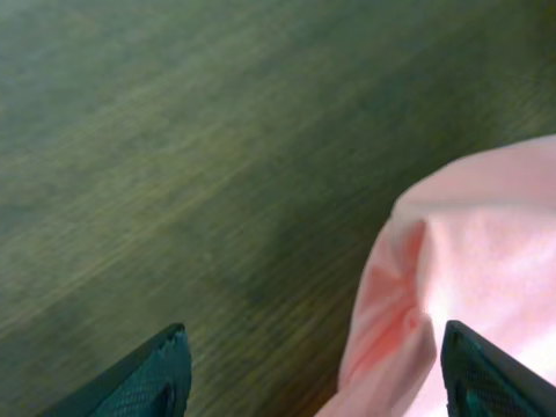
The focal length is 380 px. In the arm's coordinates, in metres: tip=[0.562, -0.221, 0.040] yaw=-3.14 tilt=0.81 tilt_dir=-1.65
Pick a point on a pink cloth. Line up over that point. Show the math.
Pink cloth: pixel (532, 243)
Where the gripper would land: (304, 344)
Offset right in the image ≈ 0.076 m
Offset up in the image ≈ 0.033 m
Image right, in the arm's axes = (cos(yaw), sin(yaw)) = (cos(-3.14), sin(-3.14)) = (-1.000, -0.002)
Image up, in the arm's axes = (-sin(yaw), cos(yaw)) = (0.002, -1.000)
Move = offset right * image right + offset up * image up = 0.076 * (-1.000, -0.002) + 0.033 * (0.002, -1.000) = (-0.076, -0.033) m
Goal = tip + move = (0.562, -0.221) + (-0.076, -0.033) = (0.486, -0.254) m
Length of the move = sqrt((-0.076)^2 + (-0.033)^2) = 0.083 m
Lined up already (within 0.02 m)? 0.083 >= 0.02, so no
